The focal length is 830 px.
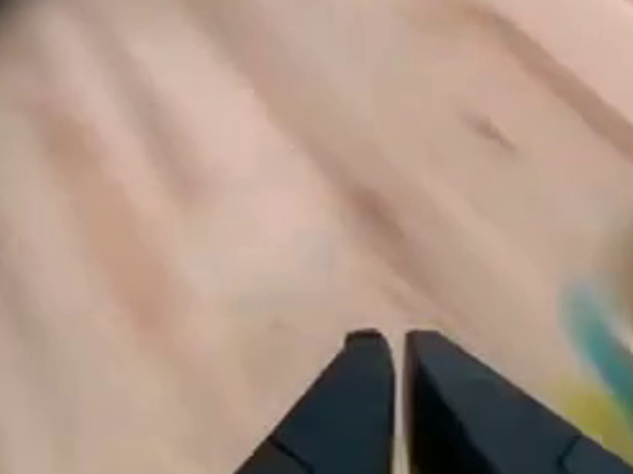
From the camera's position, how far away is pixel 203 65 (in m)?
0.49

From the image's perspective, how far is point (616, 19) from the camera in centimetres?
38.2

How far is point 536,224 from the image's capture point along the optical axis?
36.1 cm

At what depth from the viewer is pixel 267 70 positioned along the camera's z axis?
464 mm

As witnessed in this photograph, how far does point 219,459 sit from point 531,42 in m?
0.24

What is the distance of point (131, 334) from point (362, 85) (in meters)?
0.17

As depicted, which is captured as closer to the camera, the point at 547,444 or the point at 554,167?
the point at 547,444

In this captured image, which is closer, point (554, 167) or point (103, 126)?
point (554, 167)

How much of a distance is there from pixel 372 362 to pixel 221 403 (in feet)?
1.02

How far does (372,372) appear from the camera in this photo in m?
0.09

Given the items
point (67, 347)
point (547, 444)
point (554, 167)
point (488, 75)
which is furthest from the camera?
point (67, 347)

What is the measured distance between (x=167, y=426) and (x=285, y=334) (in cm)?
7.3

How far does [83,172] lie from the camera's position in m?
0.50

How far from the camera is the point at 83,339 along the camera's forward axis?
447 mm

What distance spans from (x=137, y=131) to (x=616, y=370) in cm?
31.8

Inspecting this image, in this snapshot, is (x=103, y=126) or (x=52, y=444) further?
(x=103, y=126)

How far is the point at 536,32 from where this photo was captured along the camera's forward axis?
39.8 centimetres

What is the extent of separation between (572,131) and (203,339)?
0.658 ft

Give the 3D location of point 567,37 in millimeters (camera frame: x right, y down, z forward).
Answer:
(118, -94, 389)

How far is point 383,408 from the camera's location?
0.08 metres

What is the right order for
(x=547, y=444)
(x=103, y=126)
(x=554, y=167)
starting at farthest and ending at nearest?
(x=103, y=126) > (x=554, y=167) > (x=547, y=444)

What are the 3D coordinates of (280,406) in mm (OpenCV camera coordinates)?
(-16, 77, 381)

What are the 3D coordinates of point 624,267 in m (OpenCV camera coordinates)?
(0.083, 0.008, 0.223)
